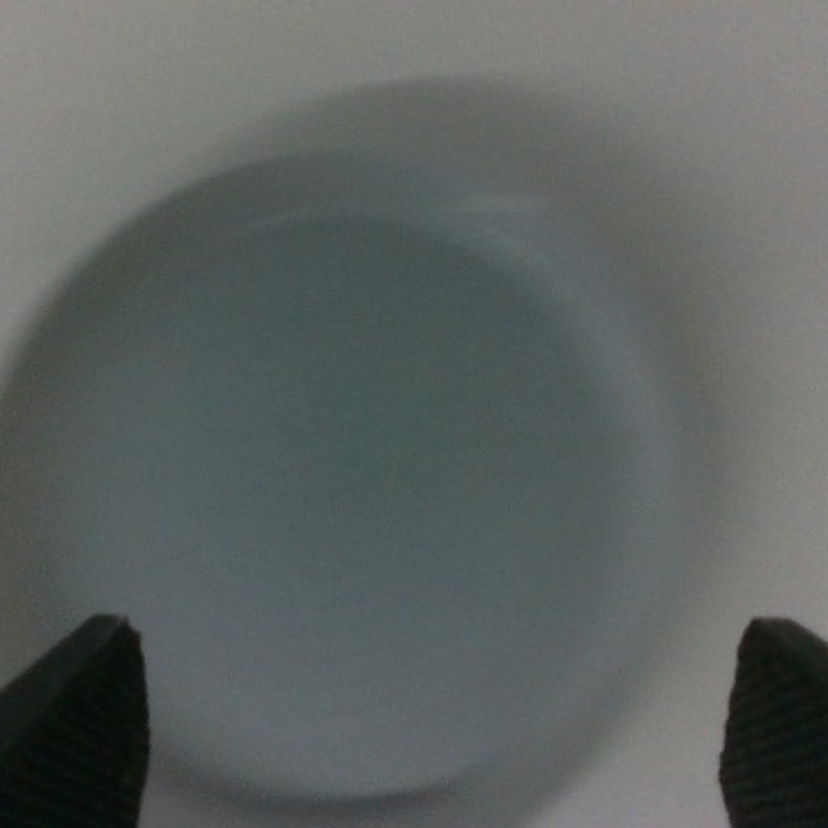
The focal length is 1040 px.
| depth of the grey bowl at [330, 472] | 11.3 inches |
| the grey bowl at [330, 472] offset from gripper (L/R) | left 0.8 inches |
